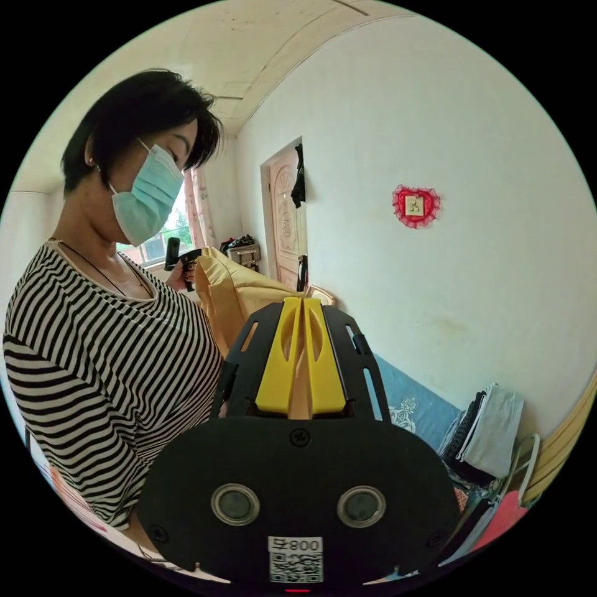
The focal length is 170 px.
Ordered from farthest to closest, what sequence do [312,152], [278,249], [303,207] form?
[278,249], [303,207], [312,152]

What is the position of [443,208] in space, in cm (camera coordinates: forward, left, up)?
(77.1, -89.2, 59.8)

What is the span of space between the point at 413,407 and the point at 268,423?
1551mm

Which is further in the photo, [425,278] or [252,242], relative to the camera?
[252,242]

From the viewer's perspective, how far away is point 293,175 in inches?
77.61

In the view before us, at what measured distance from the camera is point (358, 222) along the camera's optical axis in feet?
4.47

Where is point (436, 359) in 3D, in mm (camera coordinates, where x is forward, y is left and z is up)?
(1078, -1071, -440)

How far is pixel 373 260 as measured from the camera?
1369 mm

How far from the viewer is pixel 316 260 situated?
202.2 cm

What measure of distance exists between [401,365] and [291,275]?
2.11m

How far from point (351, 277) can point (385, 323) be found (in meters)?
0.54

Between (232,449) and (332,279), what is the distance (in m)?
1.91

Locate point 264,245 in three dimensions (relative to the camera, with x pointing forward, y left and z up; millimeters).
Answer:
(3168, 687, 1109)

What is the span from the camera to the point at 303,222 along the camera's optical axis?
2.12 meters

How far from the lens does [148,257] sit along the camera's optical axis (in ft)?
10.09

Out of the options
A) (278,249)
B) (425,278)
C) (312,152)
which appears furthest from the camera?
(278,249)

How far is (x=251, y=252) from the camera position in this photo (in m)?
3.29

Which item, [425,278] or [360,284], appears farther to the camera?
[360,284]

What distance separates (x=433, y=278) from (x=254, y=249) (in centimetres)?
310.4

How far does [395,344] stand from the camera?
140.6cm

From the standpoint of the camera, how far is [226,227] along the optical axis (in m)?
3.62

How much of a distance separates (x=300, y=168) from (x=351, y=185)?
0.80 metres
